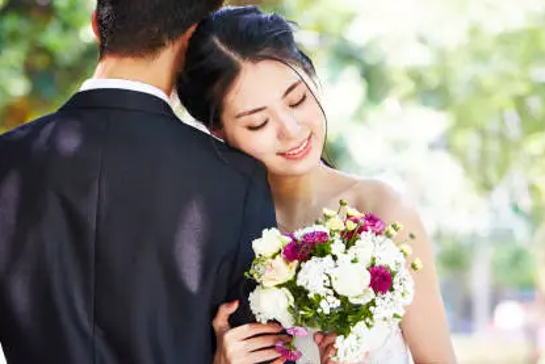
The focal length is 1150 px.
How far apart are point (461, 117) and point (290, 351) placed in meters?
11.8

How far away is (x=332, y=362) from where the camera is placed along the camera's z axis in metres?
2.83

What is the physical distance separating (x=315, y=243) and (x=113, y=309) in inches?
20.7

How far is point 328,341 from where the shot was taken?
2.81 m

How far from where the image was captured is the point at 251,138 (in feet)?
10.5

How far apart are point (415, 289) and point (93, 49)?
10.2 metres

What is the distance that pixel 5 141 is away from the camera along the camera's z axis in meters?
2.65

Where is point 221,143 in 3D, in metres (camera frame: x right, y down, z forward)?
(-0.12, -0.09, 2.73)

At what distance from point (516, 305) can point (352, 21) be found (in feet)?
56.2

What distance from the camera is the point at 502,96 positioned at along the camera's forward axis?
44.0ft

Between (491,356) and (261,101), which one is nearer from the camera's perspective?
(261,101)

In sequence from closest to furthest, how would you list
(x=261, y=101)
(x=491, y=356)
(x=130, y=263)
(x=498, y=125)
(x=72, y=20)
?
1. (x=130, y=263)
2. (x=261, y=101)
3. (x=72, y=20)
4. (x=498, y=125)
5. (x=491, y=356)

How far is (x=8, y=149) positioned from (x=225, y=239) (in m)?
0.54

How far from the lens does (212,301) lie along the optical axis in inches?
105

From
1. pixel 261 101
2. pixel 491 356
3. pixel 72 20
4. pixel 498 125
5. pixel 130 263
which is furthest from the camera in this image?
pixel 491 356

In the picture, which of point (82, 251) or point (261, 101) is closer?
point (82, 251)

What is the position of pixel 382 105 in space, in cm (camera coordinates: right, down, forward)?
(142, -98, 1472)

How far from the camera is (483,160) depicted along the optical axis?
1489cm

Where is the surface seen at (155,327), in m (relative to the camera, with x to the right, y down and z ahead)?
(-0.26, 0.32, 2.55)

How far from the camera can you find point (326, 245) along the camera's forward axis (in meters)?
2.77

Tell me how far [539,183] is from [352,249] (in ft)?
38.5

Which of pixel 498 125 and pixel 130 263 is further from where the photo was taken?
pixel 498 125

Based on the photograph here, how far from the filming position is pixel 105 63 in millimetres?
2734
